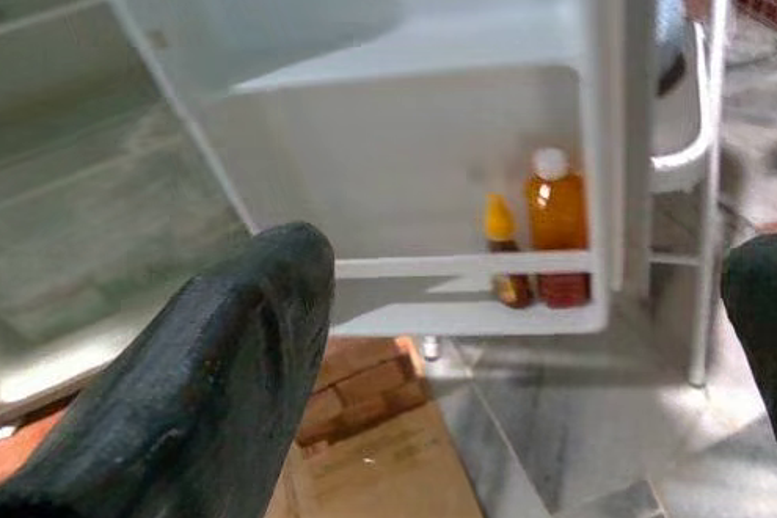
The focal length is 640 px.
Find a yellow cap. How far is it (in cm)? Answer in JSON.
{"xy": [498, 214], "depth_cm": 64.8}
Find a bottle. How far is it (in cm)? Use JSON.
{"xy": [558, 211], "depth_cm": 61.7}
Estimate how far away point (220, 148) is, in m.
0.57
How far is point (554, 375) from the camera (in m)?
0.96
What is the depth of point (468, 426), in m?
0.93
